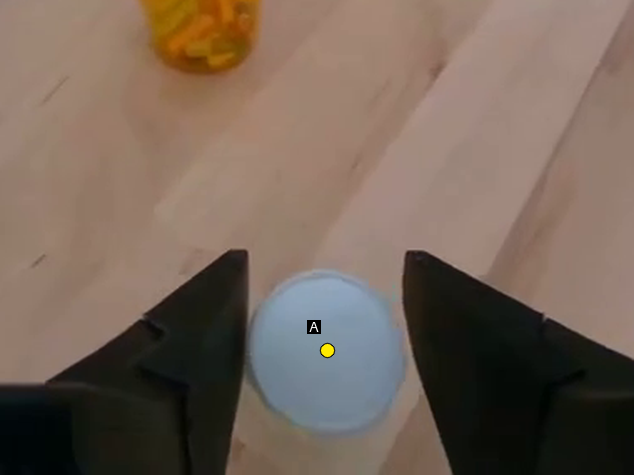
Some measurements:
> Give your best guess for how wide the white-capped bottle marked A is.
25 millimeters.
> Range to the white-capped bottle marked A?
88 millimeters.
